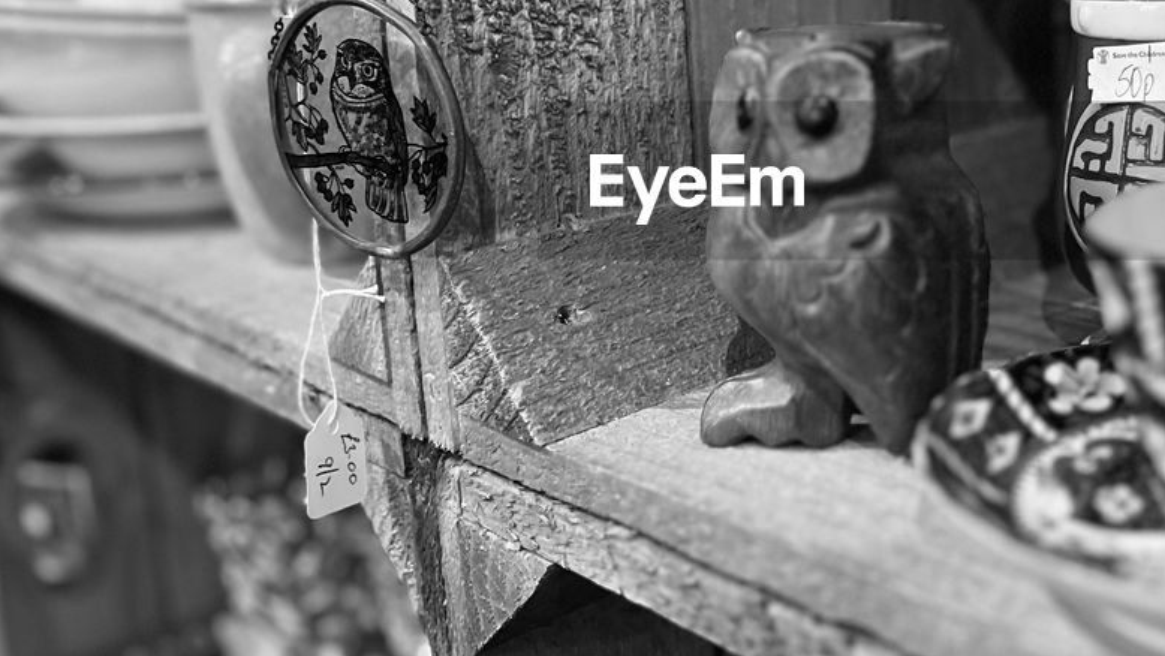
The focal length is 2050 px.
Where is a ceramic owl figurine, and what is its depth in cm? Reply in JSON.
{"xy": [849, 234], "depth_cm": 50.8}
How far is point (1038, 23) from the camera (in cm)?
69.3
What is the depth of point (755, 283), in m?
0.519
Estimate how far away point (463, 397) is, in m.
0.560
